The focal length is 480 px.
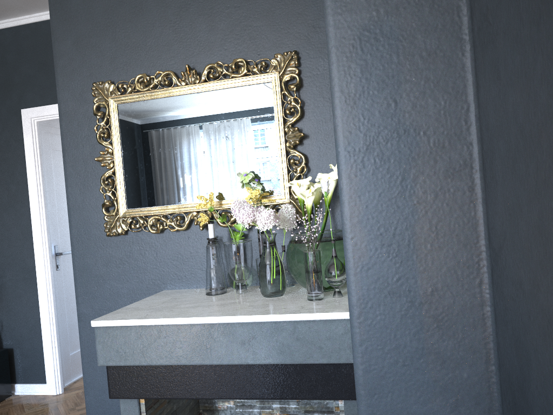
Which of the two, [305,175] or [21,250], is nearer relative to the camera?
[305,175]

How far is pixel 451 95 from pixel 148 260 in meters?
1.76

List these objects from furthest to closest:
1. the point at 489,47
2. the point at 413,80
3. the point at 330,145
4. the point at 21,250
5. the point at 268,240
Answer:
the point at 21,250, the point at 330,145, the point at 268,240, the point at 413,80, the point at 489,47

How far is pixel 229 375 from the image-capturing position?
1.68m

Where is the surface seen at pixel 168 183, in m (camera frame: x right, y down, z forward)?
(-0.52, -0.15, 2.32)

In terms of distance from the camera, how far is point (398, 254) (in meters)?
1.04

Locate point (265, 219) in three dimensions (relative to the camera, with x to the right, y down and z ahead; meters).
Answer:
(-0.04, 0.02, 1.82)

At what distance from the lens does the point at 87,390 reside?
8.13 feet

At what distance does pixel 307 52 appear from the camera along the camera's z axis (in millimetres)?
2171

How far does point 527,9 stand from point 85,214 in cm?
225

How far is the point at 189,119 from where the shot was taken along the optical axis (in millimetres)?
2283

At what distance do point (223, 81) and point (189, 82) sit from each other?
0.57ft

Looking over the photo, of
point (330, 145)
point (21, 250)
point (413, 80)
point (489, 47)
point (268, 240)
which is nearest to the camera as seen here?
point (489, 47)

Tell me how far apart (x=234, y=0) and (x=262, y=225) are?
112 centimetres

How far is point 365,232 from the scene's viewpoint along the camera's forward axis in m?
1.06

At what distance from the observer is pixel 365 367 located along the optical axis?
1.07m

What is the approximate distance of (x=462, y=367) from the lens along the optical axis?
102 cm

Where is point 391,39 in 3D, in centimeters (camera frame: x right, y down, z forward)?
(25, -38, 103)

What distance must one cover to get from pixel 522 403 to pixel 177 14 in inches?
84.8

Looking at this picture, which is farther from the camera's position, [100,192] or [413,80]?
[100,192]

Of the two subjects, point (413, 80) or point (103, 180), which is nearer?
point (413, 80)

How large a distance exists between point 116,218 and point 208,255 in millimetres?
584

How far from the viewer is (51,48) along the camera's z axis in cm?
375
